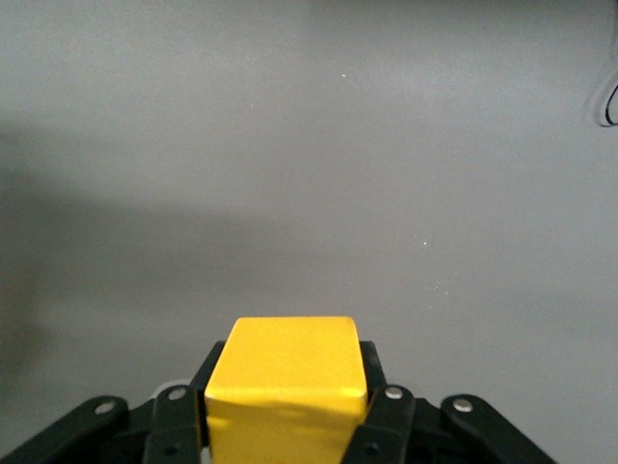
Operator: What is the depth value of the smooth yellow block?
Robot: 11.3 cm.
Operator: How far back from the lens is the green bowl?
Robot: There isn't a green bowl in this view.
